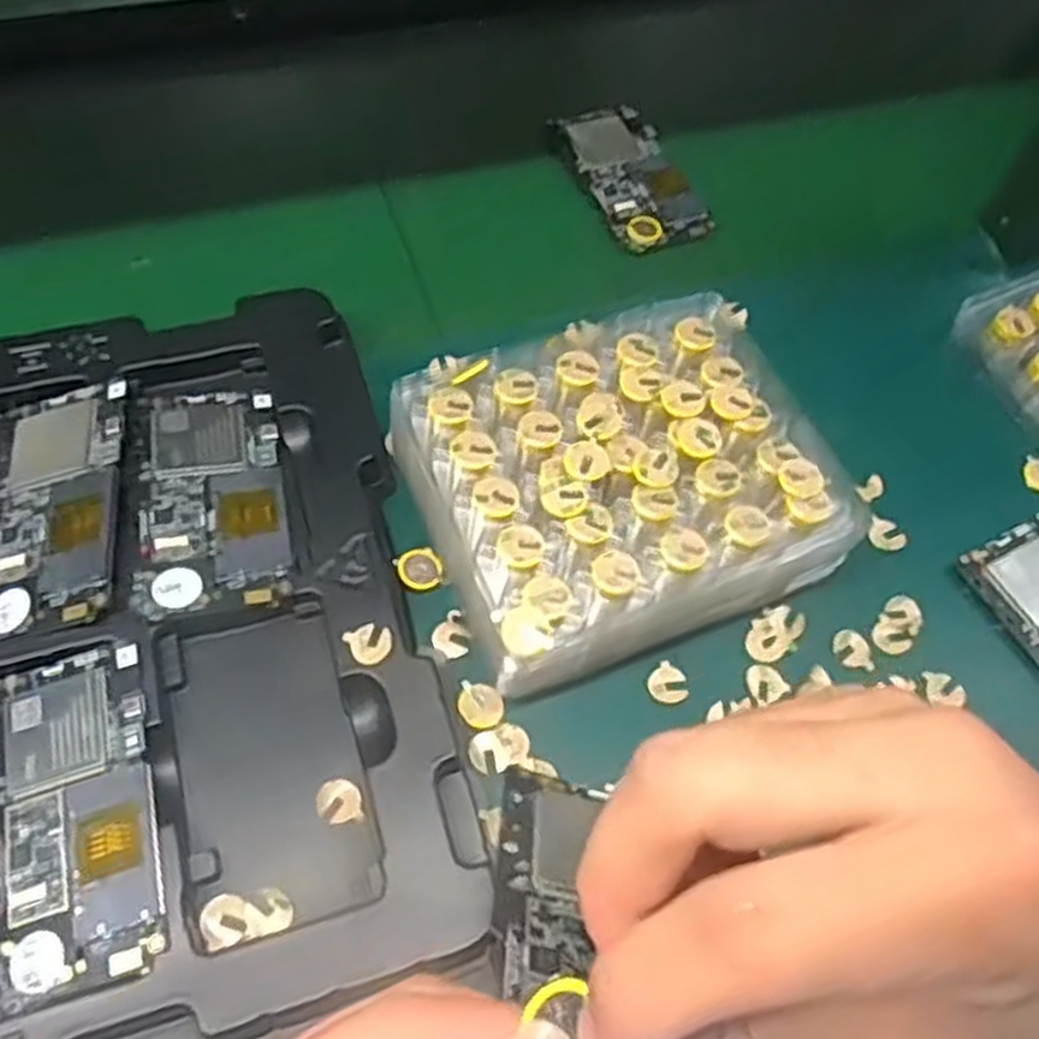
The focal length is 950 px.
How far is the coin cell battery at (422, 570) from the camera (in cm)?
43.9
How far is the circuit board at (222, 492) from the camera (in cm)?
43.0
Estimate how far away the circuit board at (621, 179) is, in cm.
60.3
